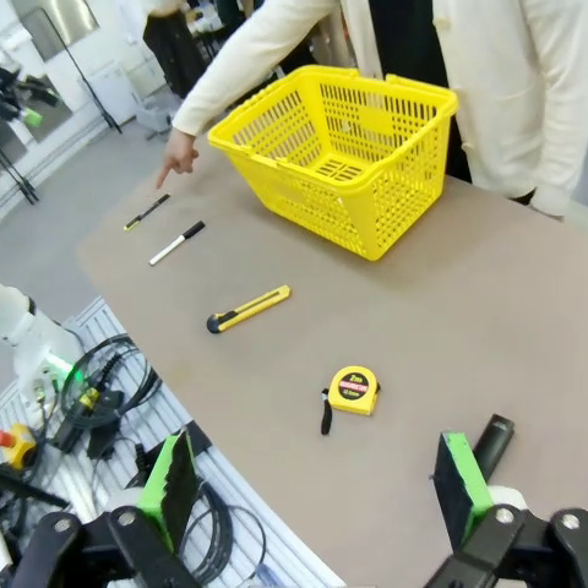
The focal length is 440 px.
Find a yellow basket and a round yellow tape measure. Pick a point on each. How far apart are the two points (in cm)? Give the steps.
Yellow basket: pixel (338, 150), depth ≈ 86.0 cm
Round yellow tape measure: pixel (354, 386), depth ≈ 54.7 cm
Gap in the image plane ≈ 41.4 cm
Depth gap = 86.0 - 54.7 = 31.3 cm
Distance = √(gap in the image plane² + depth gap²) = √(41.4² + 31.3²) = 51.9 cm
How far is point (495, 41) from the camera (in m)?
0.547
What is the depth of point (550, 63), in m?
0.513
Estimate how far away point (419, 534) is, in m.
0.436
